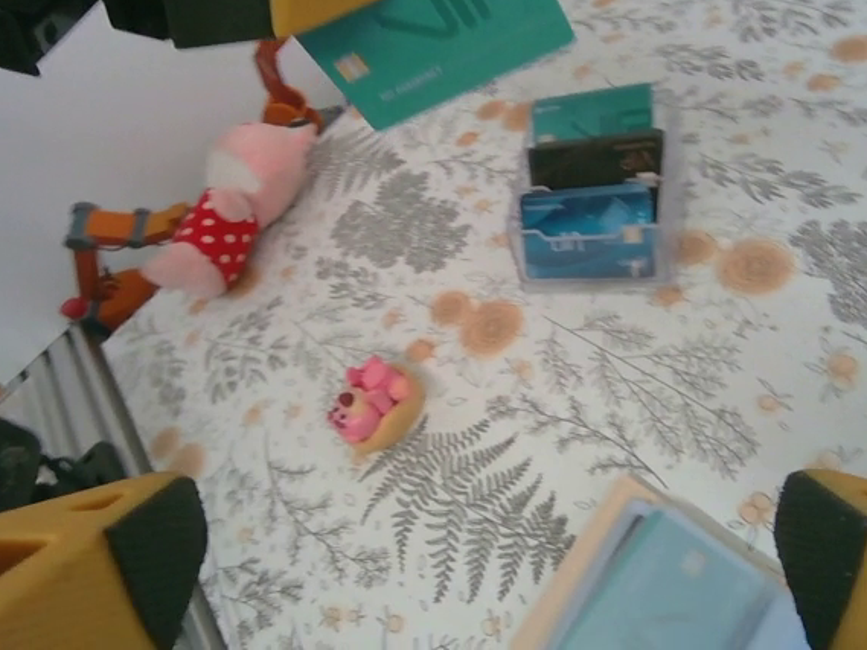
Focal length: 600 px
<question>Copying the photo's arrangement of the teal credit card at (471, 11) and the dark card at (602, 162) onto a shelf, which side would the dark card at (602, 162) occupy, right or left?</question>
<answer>right</answer>
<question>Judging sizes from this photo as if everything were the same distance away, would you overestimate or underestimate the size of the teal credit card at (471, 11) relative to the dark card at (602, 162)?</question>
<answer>overestimate</answer>
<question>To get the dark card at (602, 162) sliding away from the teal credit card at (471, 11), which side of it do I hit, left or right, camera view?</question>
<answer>left</answer>
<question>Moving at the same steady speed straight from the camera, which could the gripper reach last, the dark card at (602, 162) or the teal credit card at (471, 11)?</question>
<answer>the dark card</answer>
